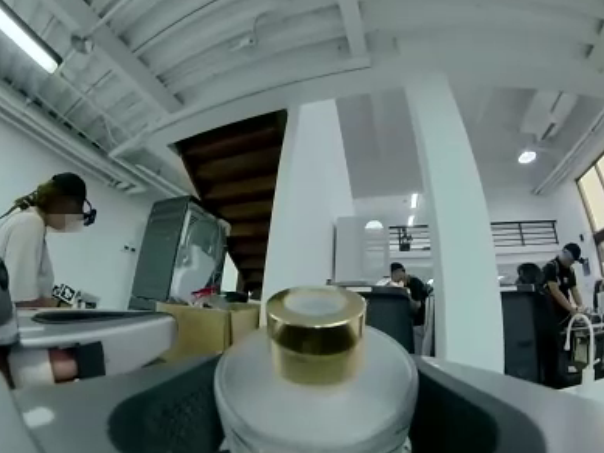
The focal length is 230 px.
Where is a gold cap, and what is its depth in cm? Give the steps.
Location: (312, 325)
Edges: (269, 335), (362, 335)
Size in pixels = 362 − 269 = 93 px
Real size ≈ 2.5 cm
Depth = focal length × real size / size in pixels = 230 × 2.5 / 93 = 6.2 cm
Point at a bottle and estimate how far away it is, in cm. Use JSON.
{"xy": [315, 393], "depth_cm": 6.0}
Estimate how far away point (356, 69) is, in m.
1.283
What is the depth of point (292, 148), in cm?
146.5
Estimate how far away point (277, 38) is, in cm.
127.4
